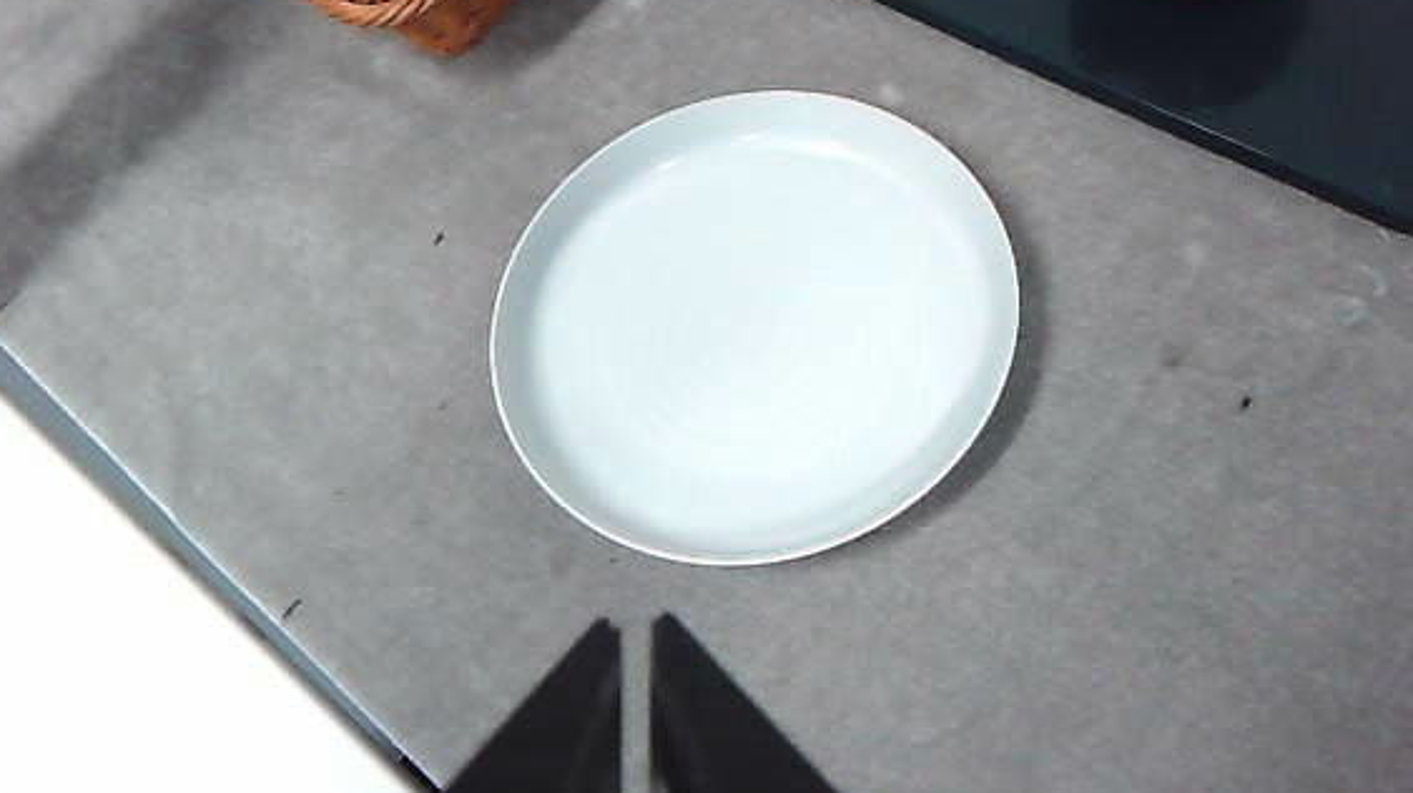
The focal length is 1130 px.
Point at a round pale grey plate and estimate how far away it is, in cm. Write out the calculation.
Position in the image: (754, 319)
Edges: (490, 328), (1020, 328)
Size in the image = 1020 − 490 = 530 px
True size ≈ 18.6 cm
Depth = focal length × true size / size in the image = 1130 × 18.6 / 530 = 39.7 cm
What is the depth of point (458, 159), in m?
0.482
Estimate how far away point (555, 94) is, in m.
0.482
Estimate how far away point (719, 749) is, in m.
0.091
